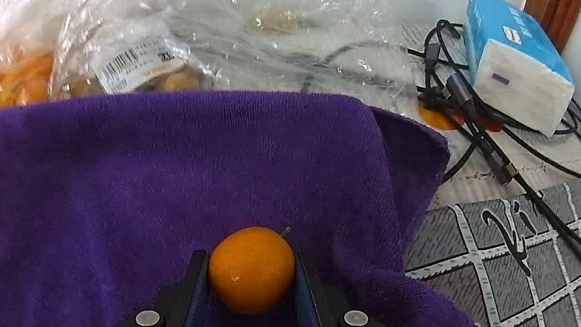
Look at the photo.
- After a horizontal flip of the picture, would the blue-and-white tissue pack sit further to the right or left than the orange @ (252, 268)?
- Left
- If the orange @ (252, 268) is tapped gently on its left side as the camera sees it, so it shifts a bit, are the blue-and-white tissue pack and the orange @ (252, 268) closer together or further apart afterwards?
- Closer together
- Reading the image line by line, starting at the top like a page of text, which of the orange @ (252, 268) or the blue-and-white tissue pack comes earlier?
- The blue-and-white tissue pack
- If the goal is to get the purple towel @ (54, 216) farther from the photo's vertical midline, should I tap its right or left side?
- Right
